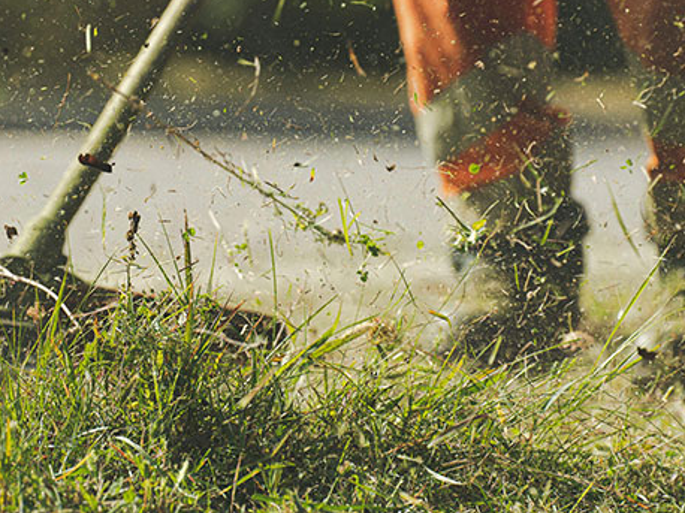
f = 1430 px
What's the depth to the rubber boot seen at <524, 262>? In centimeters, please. 165
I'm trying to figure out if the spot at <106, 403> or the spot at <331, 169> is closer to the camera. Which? spot at <106, 403>
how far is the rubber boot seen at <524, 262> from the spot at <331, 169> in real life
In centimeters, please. 25
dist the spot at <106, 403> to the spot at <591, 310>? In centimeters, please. 63
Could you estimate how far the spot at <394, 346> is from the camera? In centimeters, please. 140
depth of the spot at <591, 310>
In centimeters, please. 165
